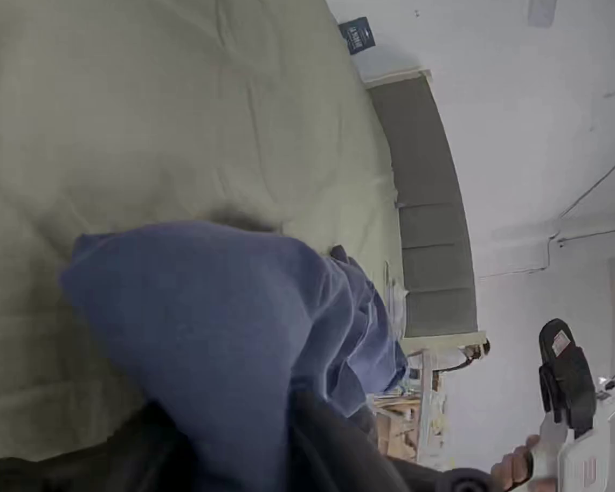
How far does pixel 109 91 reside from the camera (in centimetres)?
9.0

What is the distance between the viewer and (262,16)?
239 mm

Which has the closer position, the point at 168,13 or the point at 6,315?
the point at 6,315

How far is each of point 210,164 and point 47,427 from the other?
0.139 m

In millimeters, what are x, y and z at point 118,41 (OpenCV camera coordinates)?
(-75, -87, 92)

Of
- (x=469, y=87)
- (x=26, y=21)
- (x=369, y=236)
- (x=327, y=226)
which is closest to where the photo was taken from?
(x=26, y=21)

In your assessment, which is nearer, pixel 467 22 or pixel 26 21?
pixel 26 21

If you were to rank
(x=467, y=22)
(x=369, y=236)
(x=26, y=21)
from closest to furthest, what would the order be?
(x=26, y=21)
(x=369, y=236)
(x=467, y=22)

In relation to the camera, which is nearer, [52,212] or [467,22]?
[52,212]

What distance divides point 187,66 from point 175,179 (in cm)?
6.7

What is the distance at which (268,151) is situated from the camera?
0.712 feet

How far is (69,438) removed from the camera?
0.065 metres

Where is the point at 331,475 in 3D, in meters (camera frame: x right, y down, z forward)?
(0.008, 0.050, 0.056)

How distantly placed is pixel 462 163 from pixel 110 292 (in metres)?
2.372

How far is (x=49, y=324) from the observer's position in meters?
0.066

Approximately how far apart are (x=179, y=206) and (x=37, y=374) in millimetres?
90

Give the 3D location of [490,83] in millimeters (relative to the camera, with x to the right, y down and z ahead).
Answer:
(1038, -850, 1348)

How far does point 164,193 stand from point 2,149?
6.9 cm

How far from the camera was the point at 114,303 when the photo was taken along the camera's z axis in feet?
0.206

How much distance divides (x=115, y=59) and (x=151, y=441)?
137 mm

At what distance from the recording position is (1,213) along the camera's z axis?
0.177 feet

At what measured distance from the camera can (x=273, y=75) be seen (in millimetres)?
244

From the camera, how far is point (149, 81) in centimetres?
11.0
